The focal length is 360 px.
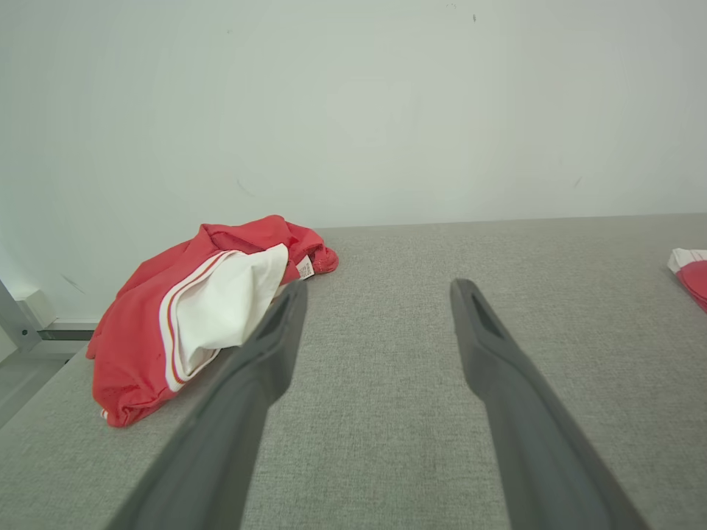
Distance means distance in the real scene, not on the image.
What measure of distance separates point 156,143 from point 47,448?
547 millimetres

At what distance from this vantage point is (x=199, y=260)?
35.2cm

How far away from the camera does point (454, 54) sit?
52.9 centimetres

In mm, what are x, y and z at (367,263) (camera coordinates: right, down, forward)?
(16, -2, 382)

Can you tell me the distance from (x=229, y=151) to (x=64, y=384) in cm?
45.1

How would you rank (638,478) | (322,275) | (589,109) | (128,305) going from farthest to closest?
(589,109) > (322,275) > (128,305) > (638,478)

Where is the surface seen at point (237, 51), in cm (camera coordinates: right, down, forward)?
(-17.8, -33.0, 57.0)

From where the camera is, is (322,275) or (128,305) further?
(322,275)

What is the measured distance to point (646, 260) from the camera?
1.067ft

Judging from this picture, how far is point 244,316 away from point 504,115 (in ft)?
1.66

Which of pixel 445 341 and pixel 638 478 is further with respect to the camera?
pixel 445 341

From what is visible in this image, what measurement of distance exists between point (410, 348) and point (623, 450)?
0.459 ft

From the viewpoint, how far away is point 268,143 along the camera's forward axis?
24.61 inches

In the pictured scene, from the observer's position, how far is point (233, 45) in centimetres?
56.6

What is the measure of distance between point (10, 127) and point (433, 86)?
76.2 cm

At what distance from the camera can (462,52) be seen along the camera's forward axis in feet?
1.73

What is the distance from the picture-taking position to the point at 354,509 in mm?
180

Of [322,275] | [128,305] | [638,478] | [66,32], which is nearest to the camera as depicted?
[638,478]

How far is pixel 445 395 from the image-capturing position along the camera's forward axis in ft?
0.74

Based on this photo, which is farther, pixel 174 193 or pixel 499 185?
pixel 174 193

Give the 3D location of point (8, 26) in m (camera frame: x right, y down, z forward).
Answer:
(-0.566, -0.393, 0.594)

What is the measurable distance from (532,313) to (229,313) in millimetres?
233

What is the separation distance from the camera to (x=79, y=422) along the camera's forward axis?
0.26m
